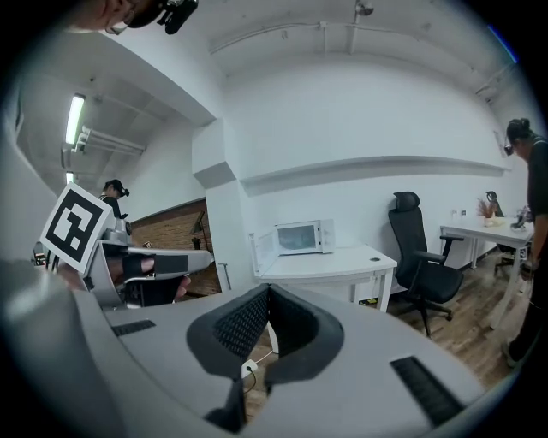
How much distance separates the camera from the spot at pixel (183, 196)? Measure in cm. Leave out the unit.
139.9
Tell me the distance between the camera and the spot at pixel (163, 139). Measure in cm. Leave out the unit.
150.0
How far into the scene is the spot at pixel (358, 162), counting from the camera? Measure in cm. Leave out the unit.
98.8
Camera distance of the spot at pixel (287, 220)? Measure in cm. Leave out the unit.
122.5
If I'm looking through this camera, how far away is the spot at pixel (239, 182)? Measure in cm. Leave out the unit.
115.8
Which is further off, the spot at pixel (309, 187) or the spot at pixel (304, 233)?
spot at pixel (309, 187)
Estimate how far the spot at pixel (304, 233) lies from the spot at pixel (358, 162) in the physical scene. Measure in cm. Leave out the unit.
81.9
Estimate, in the real 3D scene, the distance from the spot at pixel (183, 196) to the spot at pixel (239, 182). Measure in cm. Leave out the unit.
82.7
